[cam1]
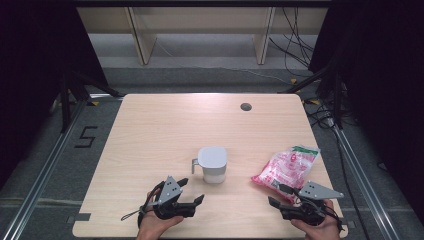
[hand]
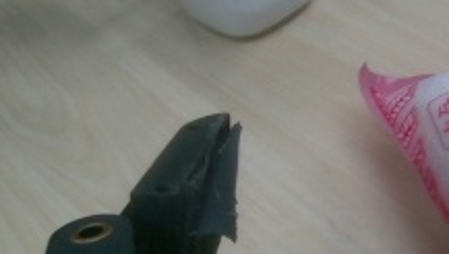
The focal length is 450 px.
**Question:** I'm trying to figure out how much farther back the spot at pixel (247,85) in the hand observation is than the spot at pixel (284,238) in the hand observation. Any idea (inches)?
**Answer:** 2.6

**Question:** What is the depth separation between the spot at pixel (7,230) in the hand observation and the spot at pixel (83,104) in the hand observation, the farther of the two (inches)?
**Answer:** 1.9

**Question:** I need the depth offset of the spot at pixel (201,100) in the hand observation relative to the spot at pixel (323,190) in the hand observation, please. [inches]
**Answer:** 2.3

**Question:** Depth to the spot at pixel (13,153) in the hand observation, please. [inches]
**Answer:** 10.0

